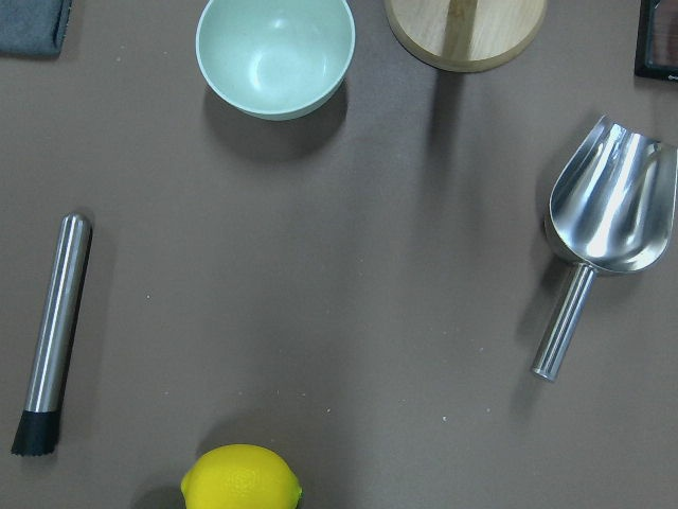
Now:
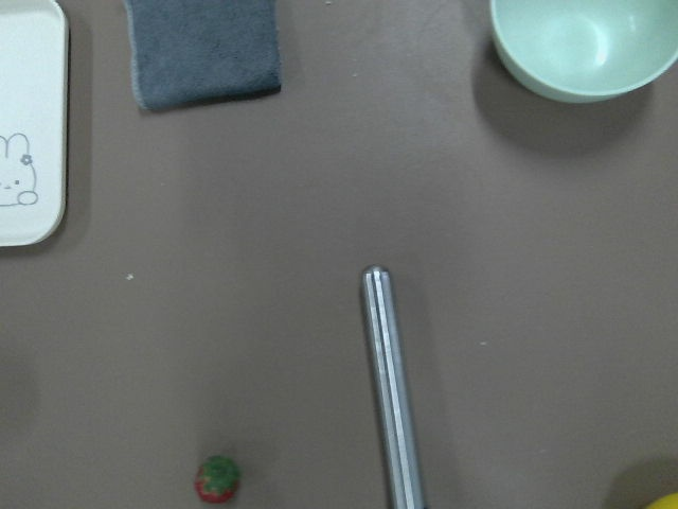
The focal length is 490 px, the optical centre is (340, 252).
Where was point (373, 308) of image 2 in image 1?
[61, 245]
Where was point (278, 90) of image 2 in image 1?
[55, 57]
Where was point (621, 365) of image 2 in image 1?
[248, 337]
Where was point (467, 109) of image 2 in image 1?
[194, 107]
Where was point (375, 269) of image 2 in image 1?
[74, 216]
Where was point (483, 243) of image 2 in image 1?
[174, 216]
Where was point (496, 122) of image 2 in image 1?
[213, 123]
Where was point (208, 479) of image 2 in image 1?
out of view
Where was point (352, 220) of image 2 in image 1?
[79, 174]
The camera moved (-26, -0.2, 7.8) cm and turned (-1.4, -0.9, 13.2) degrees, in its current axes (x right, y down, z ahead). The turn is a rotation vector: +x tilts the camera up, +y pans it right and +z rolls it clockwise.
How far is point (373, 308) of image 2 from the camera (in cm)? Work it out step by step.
In image 1: (61, 245)
Lens distortion: small
Corrected for the turn = (61, 245) rotated by (1.4, 0.9, -13.2) degrees = (76, 296)
Parallax in x = 76 - 373 = -297 px
Pixels from centre = 76 - 340 = -264 px
Depth = (focal length * move right - pixels from centre * move ahead) / parallax = (490 * (-26) - (-264) * 7.8) / (-297) = (-12740 - (-2059.2)) / (-297) = -10680.8 / (-297) = 36.0 cm
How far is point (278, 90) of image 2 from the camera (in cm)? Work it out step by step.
In image 1: (55, 57)
Lens distortion: small
Corrected for the turn = (55, 57) rotated by (1.4, 0.9, -13.2) degrees = (25, 115)
Parallax in x = 25 - 278 = -253 px
Pixels from centre = 25 - 340 = -315 px
Depth = (focal length * move right - pixels from centre * move ahead) / parallax = (490 * (-26) - (-315) * 7.8) / (-253) = (-12740 - (-2457)) / (-253) = -10283 / (-253) = 40.6 cm
